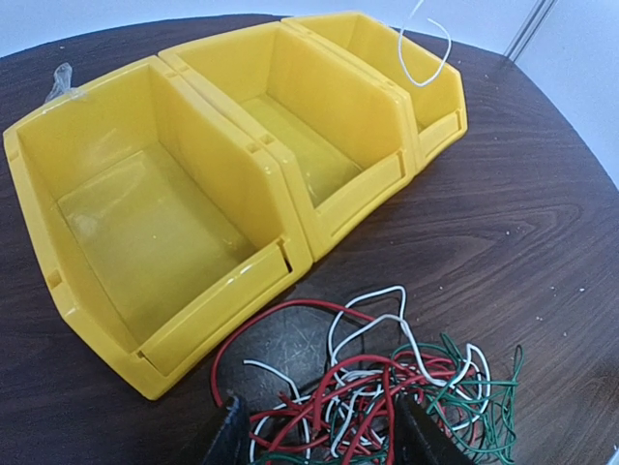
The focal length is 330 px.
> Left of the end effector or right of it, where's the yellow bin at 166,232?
left
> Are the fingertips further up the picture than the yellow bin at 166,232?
no
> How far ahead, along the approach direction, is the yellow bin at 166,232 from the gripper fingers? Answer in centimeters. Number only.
12.7
